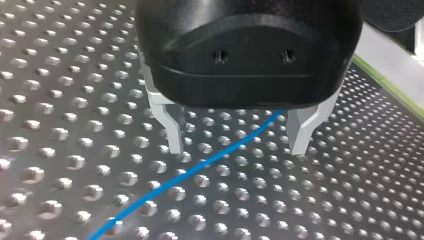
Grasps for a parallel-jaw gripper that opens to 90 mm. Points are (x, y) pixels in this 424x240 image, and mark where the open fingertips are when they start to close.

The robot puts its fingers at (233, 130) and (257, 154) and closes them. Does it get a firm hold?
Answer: Yes

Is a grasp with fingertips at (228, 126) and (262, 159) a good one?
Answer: Yes

